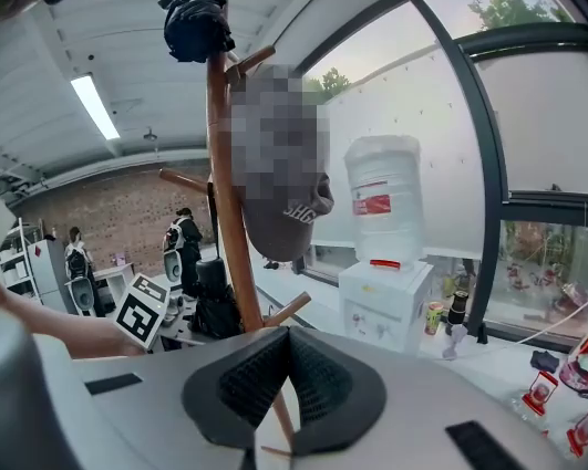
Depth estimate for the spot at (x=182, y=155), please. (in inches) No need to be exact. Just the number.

103

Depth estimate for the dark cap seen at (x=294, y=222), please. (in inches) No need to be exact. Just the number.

9

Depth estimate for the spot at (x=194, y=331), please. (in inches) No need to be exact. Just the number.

8

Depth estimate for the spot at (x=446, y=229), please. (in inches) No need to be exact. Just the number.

29

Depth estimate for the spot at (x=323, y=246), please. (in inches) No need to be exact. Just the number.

68

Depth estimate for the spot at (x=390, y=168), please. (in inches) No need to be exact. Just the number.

18

